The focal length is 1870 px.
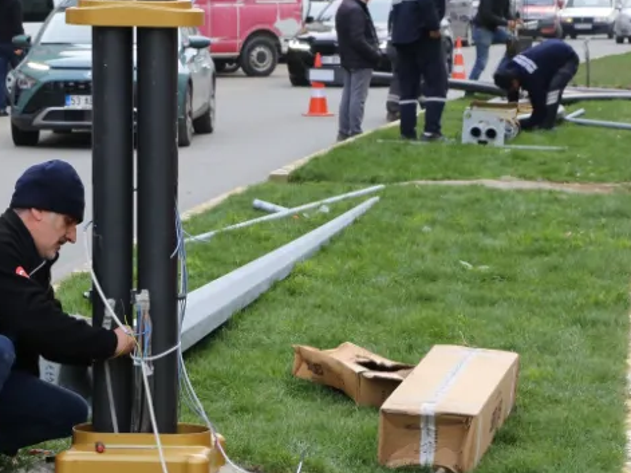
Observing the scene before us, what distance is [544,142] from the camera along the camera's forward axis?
17846 millimetres

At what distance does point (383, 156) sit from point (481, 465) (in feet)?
32.7

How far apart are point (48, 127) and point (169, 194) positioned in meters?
13.2

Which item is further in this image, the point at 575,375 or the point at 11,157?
the point at 11,157

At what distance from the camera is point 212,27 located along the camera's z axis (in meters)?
32.1

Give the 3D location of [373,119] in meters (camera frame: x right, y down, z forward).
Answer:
(0.71, -1.43, 23.06)

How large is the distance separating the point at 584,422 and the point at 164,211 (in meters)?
1.89

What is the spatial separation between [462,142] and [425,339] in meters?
9.34

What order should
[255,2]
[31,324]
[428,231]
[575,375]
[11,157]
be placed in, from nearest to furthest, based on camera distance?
[31,324] < [575,375] < [428,231] < [11,157] < [255,2]

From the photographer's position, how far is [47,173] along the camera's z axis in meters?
5.76

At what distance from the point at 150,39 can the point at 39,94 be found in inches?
524

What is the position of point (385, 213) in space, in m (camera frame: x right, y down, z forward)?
(0.46, -0.15, 12.43)

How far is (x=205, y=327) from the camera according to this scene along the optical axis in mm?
8038

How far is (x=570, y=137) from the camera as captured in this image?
1839 cm

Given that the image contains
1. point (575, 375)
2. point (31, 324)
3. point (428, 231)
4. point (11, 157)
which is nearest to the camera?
point (31, 324)

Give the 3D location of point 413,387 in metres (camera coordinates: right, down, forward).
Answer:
(0.34, 0.52, 6.48)

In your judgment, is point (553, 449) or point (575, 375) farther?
point (575, 375)

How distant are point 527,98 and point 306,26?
1259 cm

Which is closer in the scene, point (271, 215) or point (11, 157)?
point (271, 215)

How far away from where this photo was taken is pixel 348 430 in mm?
6631

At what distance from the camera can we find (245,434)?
6509mm

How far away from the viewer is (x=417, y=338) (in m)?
8.29

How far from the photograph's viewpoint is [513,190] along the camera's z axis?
1392cm
